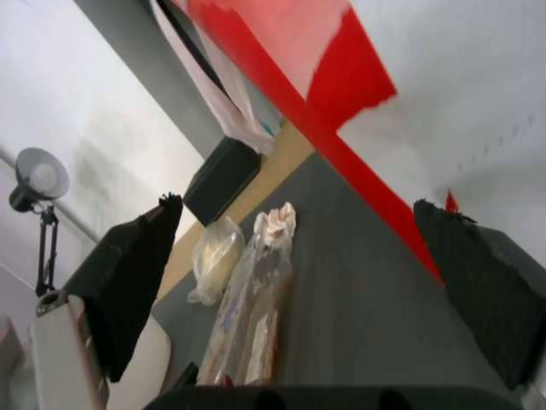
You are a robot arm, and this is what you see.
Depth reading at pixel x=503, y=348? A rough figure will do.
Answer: 3 inches from the camera.
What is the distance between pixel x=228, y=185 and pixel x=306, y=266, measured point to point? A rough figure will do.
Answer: Somewhere around 18 inches.
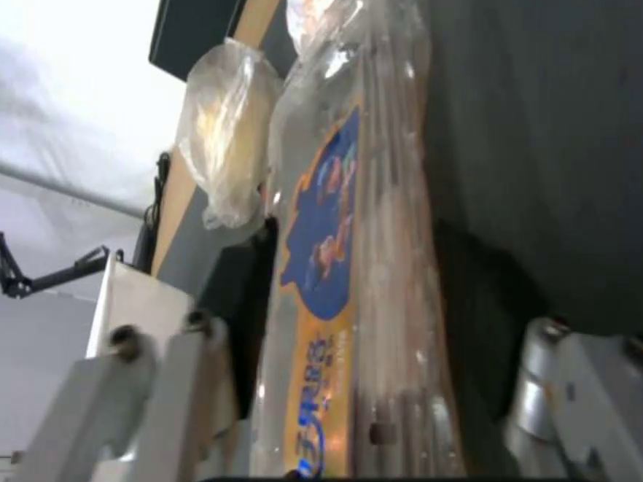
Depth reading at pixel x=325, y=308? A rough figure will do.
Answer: 5 inches from the camera.
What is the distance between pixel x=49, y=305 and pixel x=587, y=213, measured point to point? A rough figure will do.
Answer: Somewhere around 55 inches.
